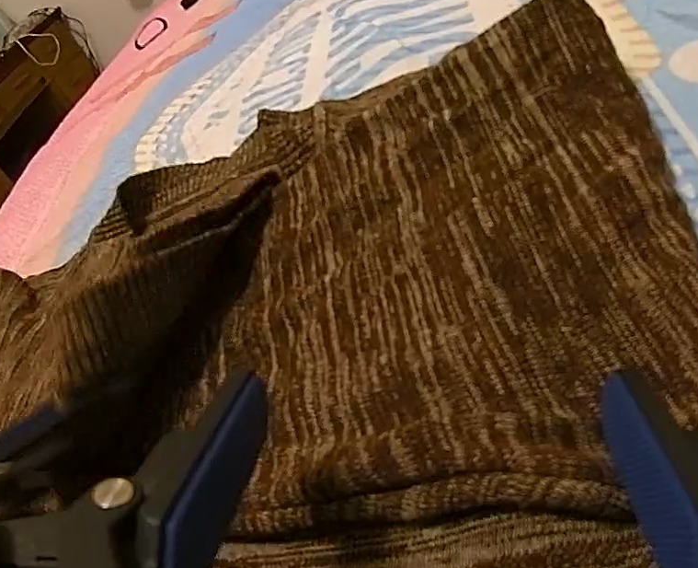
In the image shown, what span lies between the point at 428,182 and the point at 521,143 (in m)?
0.033

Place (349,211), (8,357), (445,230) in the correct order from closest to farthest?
(445,230)
(349,211)
(8,357)

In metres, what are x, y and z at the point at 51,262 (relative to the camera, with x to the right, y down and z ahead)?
(-0.214, -0.011, 0.363)

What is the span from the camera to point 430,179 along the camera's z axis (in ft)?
0.585

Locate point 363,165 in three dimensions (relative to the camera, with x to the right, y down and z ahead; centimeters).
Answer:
(0.5, -4.3, 20.1)

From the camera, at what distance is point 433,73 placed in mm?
201

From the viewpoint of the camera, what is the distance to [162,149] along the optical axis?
0.385 metres

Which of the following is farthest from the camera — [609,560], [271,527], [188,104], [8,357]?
[188,104]

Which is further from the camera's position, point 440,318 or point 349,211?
point 349,211

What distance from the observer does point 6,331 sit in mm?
290

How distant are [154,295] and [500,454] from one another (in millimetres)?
125

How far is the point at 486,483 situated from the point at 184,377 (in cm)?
11.6

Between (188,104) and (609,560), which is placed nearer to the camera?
(609,560)

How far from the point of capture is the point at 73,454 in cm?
16.1

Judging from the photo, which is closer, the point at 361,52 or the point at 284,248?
the point at 284,248

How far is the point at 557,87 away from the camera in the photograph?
0.170m

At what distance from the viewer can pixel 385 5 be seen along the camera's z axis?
1.150 ft

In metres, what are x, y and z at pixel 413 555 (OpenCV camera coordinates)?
(0.012, 0.059, 0.112)

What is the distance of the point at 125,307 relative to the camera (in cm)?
17.6

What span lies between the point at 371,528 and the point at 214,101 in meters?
0.347

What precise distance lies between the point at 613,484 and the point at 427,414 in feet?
0.151

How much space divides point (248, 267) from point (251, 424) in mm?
103

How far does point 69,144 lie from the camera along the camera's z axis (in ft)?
1.854
